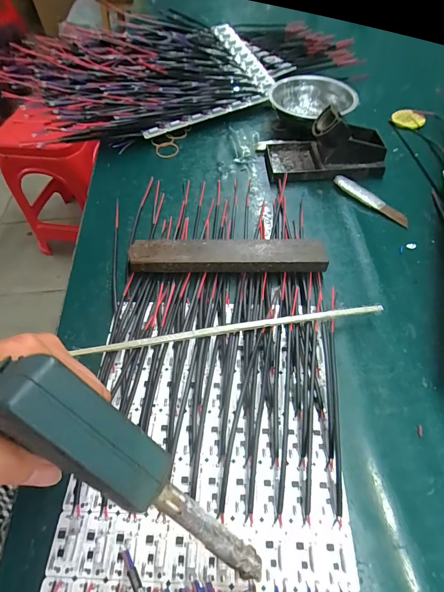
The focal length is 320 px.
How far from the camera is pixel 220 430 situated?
0.253 meters

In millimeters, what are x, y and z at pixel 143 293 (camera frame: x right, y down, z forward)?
(-78, -3, 323)

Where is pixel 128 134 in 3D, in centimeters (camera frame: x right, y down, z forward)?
(-13.5, -23.1, 46.1)

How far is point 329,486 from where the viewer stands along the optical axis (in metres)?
0.231

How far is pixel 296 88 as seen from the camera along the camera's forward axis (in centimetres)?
51.3

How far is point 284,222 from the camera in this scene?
38.0 cm

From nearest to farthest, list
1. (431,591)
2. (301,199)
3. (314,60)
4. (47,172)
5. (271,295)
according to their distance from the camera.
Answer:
1. (431,591)
2. (271,295)
3. (301,199)
4. (314,60)
5. (47,172)

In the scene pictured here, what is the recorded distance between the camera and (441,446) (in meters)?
0.246

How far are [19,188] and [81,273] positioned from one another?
0.921 m

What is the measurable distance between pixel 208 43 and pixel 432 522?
0.721 m

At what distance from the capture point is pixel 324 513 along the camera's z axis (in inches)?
8.75

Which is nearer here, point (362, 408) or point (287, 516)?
point (287, 516)

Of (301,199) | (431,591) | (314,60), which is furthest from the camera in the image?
(314,60)

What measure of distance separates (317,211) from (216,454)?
290 millimetres

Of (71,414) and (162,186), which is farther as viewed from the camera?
(162,186)

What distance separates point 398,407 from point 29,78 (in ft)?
1.934

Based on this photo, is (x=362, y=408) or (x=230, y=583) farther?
(x=362, y=408)

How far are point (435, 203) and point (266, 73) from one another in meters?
0.363

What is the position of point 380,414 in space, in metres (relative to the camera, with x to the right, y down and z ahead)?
(0.128, 0.096, 0.260)

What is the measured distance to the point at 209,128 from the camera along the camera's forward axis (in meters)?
0.491

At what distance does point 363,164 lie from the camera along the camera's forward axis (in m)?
0.414

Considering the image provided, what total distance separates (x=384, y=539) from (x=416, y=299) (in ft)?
0.682

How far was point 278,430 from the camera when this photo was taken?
25.2cm
